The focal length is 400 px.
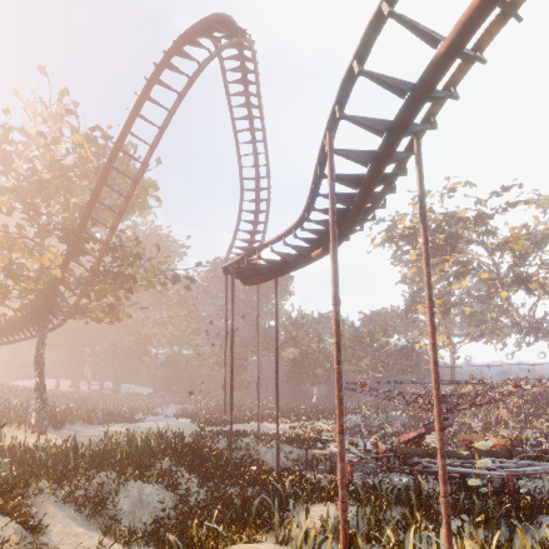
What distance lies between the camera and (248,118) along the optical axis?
96.1 ft

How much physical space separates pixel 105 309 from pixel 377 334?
57248 millimetres

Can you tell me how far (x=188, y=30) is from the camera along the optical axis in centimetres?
1975

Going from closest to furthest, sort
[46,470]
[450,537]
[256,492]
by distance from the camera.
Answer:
[450,537] → [46,470] → [256,492]

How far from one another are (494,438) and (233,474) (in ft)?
47.6

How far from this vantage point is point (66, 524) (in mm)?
9668

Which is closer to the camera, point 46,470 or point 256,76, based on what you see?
point 46,470

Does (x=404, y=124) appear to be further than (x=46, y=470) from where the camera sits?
No

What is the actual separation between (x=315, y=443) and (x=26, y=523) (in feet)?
55.7

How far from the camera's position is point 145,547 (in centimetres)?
1005

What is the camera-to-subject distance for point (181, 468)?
14.7 meters

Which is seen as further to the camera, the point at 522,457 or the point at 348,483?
the point at 522,457

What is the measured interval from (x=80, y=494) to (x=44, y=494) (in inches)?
38.9

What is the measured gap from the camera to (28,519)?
8.83 m

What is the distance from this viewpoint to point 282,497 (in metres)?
13.7

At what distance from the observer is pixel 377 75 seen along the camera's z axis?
7935 mm

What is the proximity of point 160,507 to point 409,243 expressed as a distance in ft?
135

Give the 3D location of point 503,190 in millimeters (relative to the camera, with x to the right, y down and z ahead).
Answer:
(22525, -7956, 40778)

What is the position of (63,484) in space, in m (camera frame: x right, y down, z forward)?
(-6.00, 5.99, 10.71)

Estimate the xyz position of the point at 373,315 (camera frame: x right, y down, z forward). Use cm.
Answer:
(1961, 862, 7919)

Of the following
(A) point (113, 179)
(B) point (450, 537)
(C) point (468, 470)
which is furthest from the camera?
(A) point (113, 179)

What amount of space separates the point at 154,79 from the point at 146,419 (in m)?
31.5

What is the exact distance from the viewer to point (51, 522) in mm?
9569
